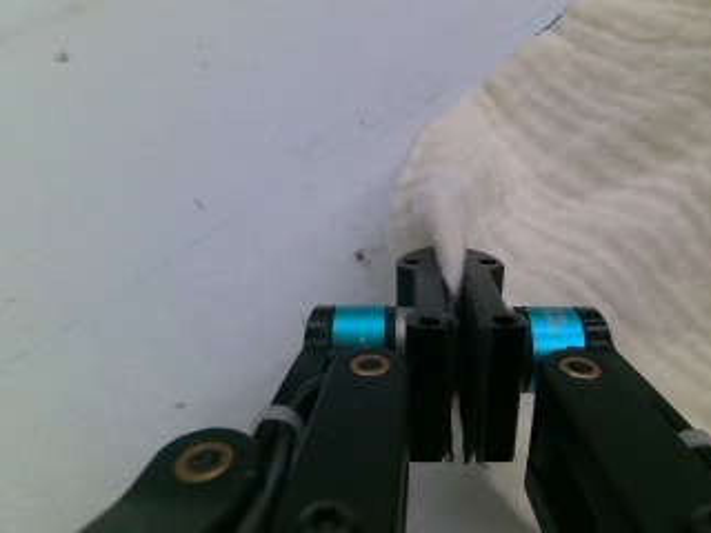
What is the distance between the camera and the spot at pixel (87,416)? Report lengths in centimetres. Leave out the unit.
13.2

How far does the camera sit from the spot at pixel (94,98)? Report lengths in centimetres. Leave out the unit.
19.5

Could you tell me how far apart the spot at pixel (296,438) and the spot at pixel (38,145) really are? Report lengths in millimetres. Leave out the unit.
172

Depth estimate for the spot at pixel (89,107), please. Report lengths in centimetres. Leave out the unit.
19.2

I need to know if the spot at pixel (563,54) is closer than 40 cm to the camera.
yes

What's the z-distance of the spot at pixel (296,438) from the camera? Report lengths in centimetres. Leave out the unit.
6.5

